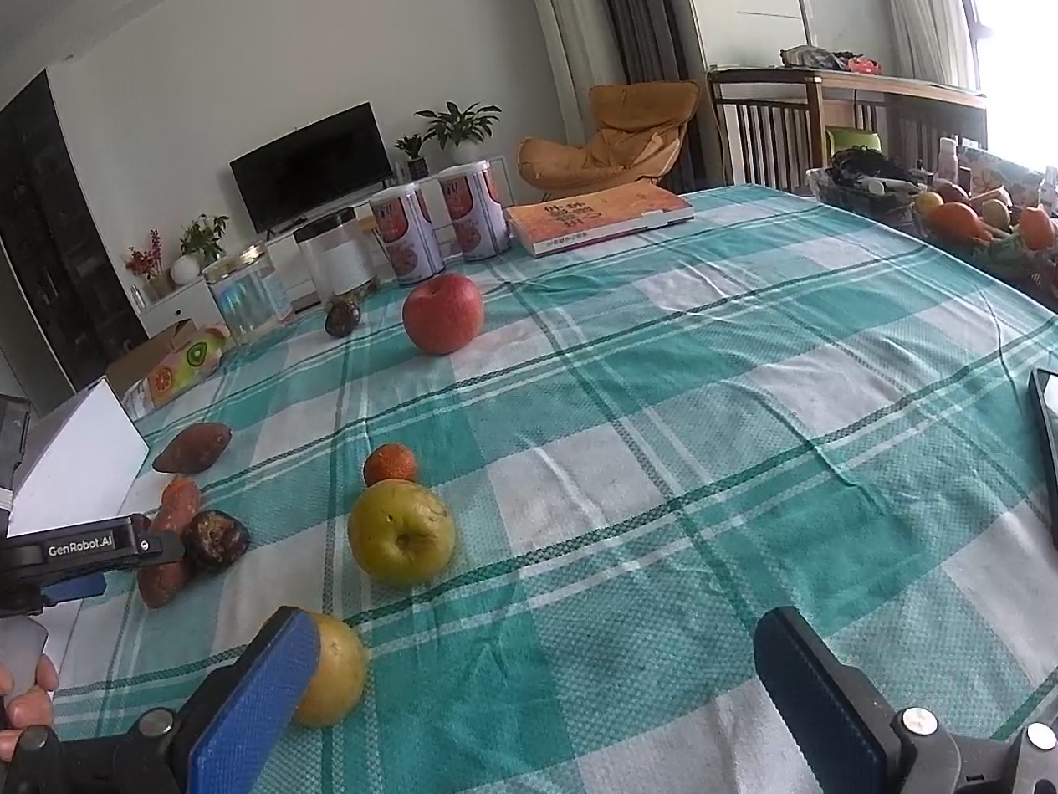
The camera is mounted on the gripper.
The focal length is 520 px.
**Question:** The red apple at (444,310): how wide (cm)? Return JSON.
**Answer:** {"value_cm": 7}

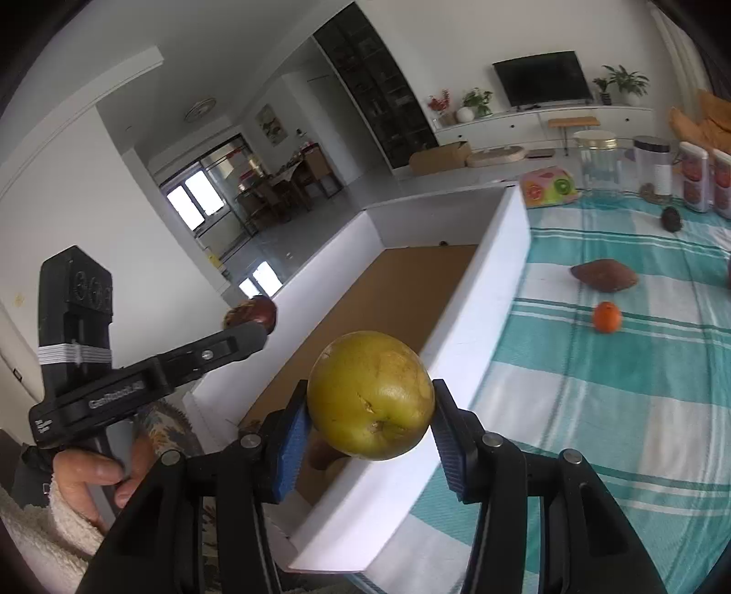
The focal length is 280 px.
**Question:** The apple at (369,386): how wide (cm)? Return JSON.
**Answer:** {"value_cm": 4}

